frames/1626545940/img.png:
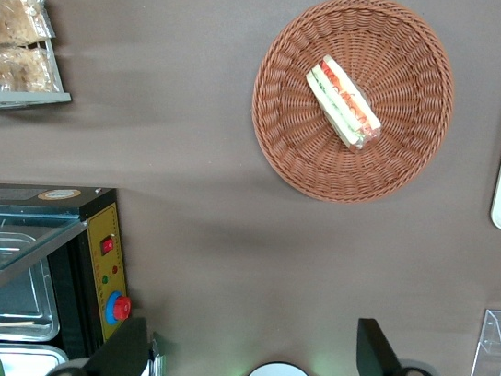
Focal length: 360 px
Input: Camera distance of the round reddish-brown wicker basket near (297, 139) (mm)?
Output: Approx. 585mm.
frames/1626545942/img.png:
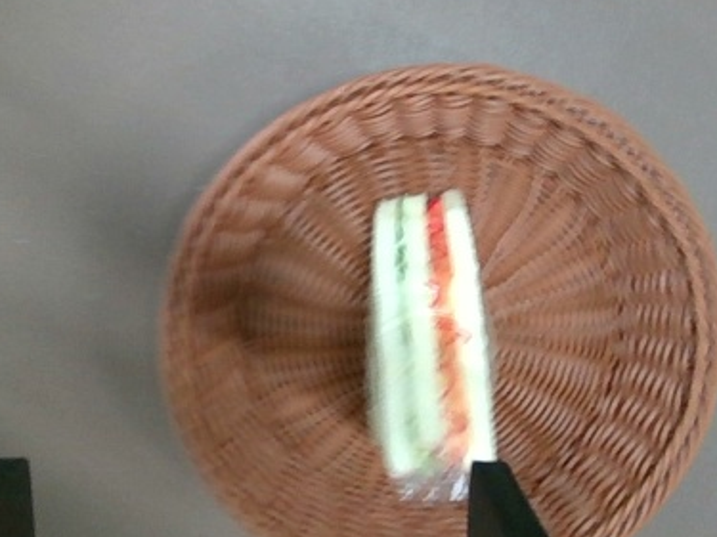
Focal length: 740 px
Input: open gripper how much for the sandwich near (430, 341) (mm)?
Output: Approx. 57mm.
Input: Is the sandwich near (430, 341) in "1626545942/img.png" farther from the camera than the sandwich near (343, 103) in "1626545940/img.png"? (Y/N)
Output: N.
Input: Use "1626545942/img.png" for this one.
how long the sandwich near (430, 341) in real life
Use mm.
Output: Approx. 157mm.
